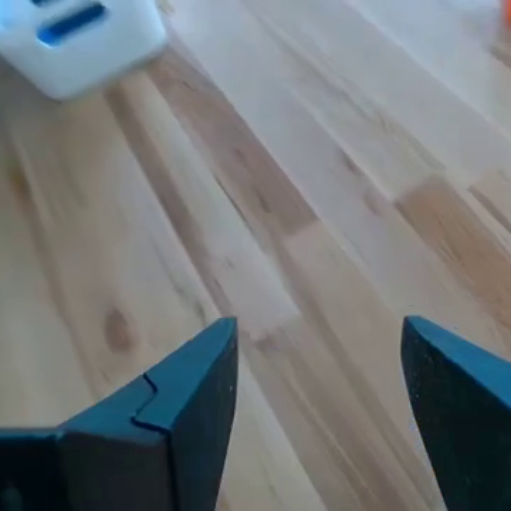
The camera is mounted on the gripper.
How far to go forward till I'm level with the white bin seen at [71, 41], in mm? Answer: Around 317 millimetres
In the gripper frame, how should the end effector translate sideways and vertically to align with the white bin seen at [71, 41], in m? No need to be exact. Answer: 0.18 metres to the left / 0.09 metres up
